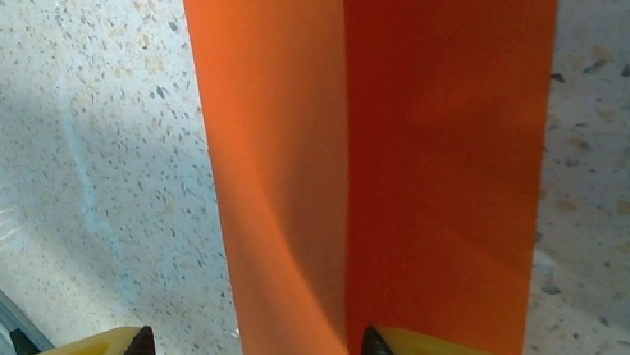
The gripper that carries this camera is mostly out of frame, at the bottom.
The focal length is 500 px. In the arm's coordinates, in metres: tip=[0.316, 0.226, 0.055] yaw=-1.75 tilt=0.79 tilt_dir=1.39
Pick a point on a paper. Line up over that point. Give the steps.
Paper: pixel (377, 82)
Where the gripper would land: (374, 259)
Error right in the image ≈ -0.004 m
Error up in the image ≈ 0.042 m
Image right, in the arm's axes = (cos(yaw), sin(yaw)) = (cos(-1.75), sin(-1.75)) = (-0.178, -0.984)
Image up, in the arm's axes = (-sin(yaw), cos(yaw)) = (0.984, -0.178)
Move = error right · image right + error up · image up = -0.004 · (-0.178, -0.984) + 0.042 · (0.984, -0.178) = (0.042, -0.004) m
New position = tip + move = (0.316, 0.226) + (0.042, -0.004) = (0.358, 0.222) m
Length of the move = √(0.042² + (-0.004)²) = 0.042 m
Lined up already (within 0.02 m)? 0.042 ≥ 0.02, so no
